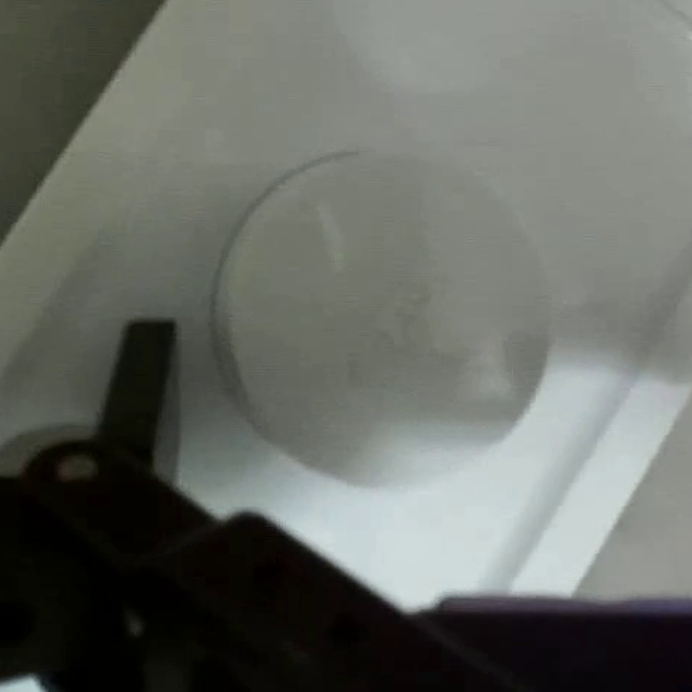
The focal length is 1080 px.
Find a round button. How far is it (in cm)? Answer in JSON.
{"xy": [387, 316], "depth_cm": 18.3}
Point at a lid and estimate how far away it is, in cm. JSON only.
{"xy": [514, 12], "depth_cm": 18.6}
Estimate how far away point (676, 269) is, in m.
0.197
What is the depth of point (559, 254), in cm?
19.3
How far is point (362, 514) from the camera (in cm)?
19.0
